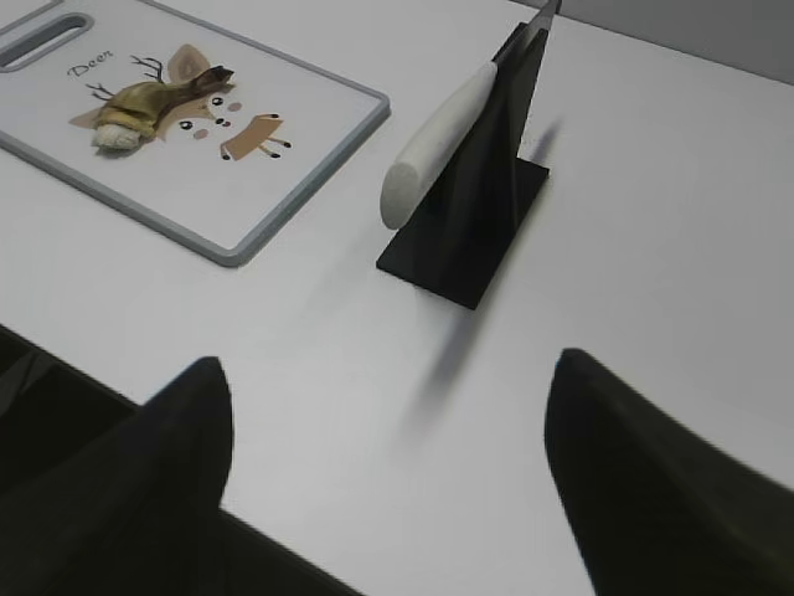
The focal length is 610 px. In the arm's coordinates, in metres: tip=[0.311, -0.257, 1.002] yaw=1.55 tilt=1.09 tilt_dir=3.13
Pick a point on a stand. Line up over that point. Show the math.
Stand: pixel (477, 200)
Where the gripper would land: below the picture
Offset right in the picture ≈ 0.058 m
Offset up in the picture ≈ 0.240 m
Picture right, in the arm's axes = (cos(yaw), sin(yaw)) = (cos(1.55), sin(1.55)) = (0.021, 1.000)
Picture up, in the arm's axes = (-sin(yaw), cos(yaw)) = (-1.000, 0.021)
Move = offset right · picture right + offset up · picture up = 0.058 · (0.021, 1.000) + 0.240 · (-1.000, 0.021) = (-0.239, 0.063) m
Goal = tip + move = (0.311, -0.257) + (-0.239, 0.063) = (0.072, -0.194) m
Length of the move = √((-0.239)² + 0.063²) = 0.247 m
Lined up already (within 0.02 m)? 0.247 ≥ 0.02, so no
